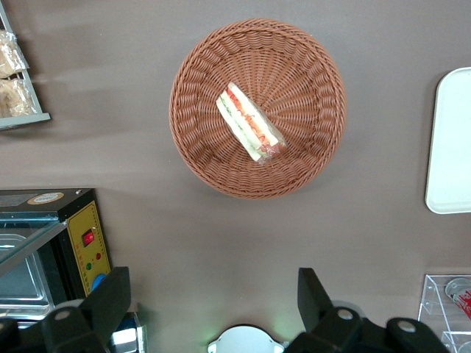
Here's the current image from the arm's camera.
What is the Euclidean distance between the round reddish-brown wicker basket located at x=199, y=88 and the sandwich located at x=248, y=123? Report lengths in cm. 13.1 centimeters
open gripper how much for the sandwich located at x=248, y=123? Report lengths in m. 0.055 meters
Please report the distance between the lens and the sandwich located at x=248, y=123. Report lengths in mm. 439 millimeters
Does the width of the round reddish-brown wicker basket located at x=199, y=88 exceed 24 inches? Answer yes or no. no
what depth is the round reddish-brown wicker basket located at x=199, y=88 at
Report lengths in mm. 505 millimeters
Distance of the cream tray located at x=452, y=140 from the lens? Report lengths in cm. 51.2 centimeters
